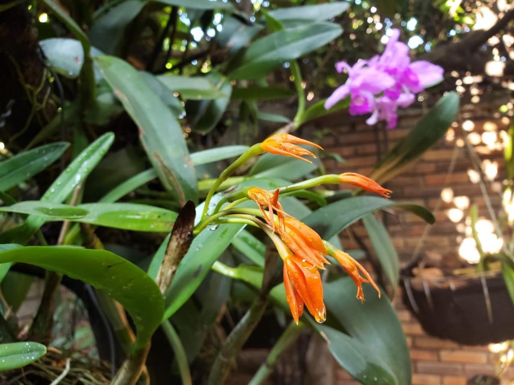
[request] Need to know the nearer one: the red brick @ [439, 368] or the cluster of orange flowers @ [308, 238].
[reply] The cluster of orange flowers
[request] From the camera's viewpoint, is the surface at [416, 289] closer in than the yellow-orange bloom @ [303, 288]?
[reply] Nope
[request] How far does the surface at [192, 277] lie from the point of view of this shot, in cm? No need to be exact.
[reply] 52 centimetres
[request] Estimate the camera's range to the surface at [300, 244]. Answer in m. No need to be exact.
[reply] 0.35 metres
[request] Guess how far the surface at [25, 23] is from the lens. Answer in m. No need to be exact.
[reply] 0.71 metres
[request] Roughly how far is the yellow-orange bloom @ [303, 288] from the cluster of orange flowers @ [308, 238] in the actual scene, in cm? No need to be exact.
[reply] 4 centimetres
